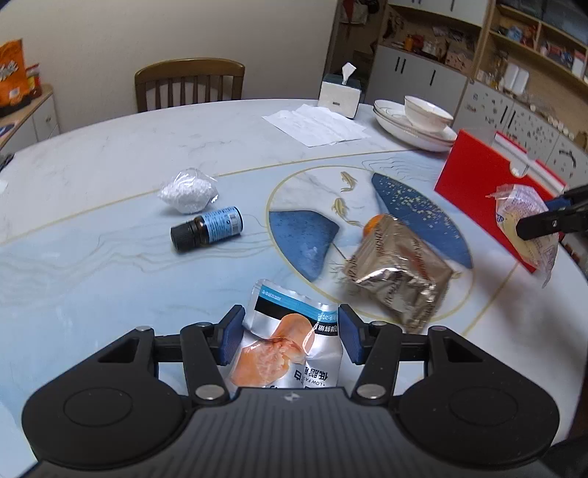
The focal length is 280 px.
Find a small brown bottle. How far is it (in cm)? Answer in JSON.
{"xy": [208, 228], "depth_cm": 22.3}
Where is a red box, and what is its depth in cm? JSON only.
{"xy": [474, 177], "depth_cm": 32.0}
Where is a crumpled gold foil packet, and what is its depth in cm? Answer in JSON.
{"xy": [397, 268], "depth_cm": 18.8}
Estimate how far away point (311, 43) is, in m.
1.109
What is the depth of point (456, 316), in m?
0.217
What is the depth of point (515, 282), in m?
0.265
